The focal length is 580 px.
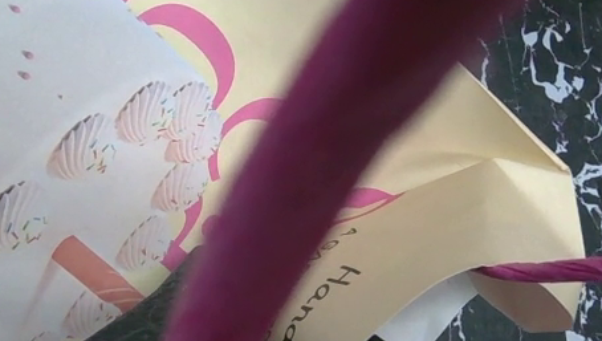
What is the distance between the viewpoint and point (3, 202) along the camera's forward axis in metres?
0.14

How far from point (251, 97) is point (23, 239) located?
75mm

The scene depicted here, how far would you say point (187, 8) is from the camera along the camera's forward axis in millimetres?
173

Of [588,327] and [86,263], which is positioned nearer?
[86,263]

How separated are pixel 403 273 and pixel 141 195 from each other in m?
0.08

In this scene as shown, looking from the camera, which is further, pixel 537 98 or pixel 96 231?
pixel 537 98

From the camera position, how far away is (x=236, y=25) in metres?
0.17

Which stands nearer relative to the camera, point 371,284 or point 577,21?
point 371,284

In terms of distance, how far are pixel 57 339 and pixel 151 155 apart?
54 mm

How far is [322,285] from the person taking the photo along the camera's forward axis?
0.327 ft

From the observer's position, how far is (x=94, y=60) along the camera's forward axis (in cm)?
15.0

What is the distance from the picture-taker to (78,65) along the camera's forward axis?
0.15 metres

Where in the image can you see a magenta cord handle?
[340, 100]

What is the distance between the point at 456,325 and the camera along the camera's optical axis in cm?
26.3

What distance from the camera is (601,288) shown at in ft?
0.94

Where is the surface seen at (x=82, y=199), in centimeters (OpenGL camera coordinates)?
(-5.7, -0.8, -14.6)

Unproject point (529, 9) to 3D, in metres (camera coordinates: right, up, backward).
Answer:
(0.118, 0.083, -0.312)

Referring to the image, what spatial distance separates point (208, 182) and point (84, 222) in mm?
37
